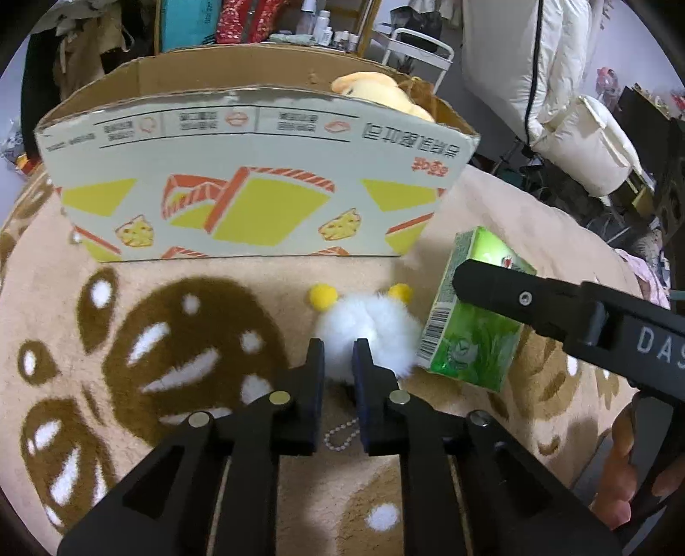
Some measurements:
How far is point column 296, row 150 from me, looking through this camera, in inches?
Answer:
about 4.2 inches
Estimate how far point column 471, row 387 lies from point column 538, row 405 in the physical scene. I need it in inches.
Answer:
about 3.5 inches
Compare point column 417, row 421 with point column 371, row 472: which one is closer to the camera?
Answer:
point column 417, row 421
Which sits further from the lens, point column 416, row 175 or point column 538, row 405?
Answer:
point column 538, row 405
How far away does point column 214, row 321 sit from the point where this was shot, in inches?
Answer:
about 5.6 inches
